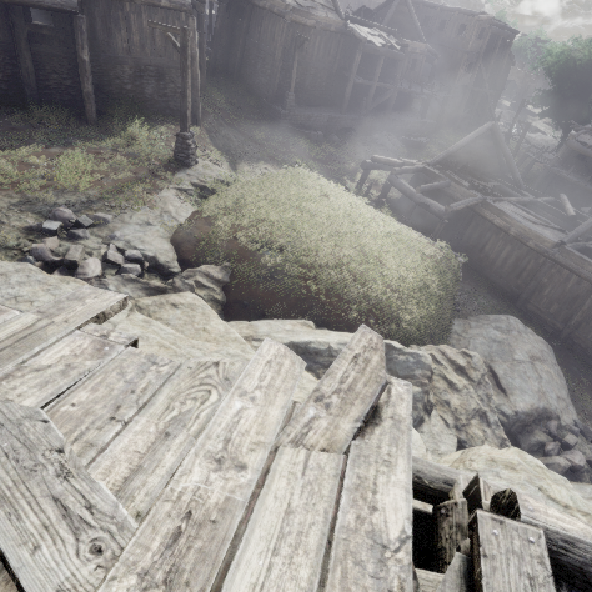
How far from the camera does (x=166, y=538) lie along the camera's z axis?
2.14 m

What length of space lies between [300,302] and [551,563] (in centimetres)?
957

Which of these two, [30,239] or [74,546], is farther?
[30,239]

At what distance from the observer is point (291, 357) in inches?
153

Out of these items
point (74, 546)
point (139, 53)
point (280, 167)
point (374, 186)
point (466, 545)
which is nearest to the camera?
point (74, 546)

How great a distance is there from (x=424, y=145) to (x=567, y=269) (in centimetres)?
2019

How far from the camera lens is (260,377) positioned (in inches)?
137

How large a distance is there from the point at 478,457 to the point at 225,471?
6808 mm

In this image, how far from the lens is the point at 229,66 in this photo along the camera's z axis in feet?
106

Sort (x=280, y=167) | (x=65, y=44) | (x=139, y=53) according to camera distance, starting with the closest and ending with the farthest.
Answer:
(x=65, y=44) < (x=139, y=53) < (x=280, y=167)

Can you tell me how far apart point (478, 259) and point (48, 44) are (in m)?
22.2

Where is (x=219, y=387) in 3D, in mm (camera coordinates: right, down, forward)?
(-599, 730, 3297)

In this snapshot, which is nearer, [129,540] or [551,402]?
[129,540]

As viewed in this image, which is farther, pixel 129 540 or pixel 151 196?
pixel 151 196

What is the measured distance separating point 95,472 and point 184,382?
0.91 m

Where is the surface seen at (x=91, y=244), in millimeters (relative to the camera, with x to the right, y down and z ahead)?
(-5480, -1429, 11358)

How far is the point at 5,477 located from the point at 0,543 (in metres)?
0.37

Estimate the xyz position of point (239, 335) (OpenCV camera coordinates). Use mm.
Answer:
(-1346, 949, 9997)

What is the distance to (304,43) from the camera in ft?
82.2

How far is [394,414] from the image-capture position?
337cm

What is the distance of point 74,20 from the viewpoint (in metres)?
15.7

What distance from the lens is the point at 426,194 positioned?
76.0 feet

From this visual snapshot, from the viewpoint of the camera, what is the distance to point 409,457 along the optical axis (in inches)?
117
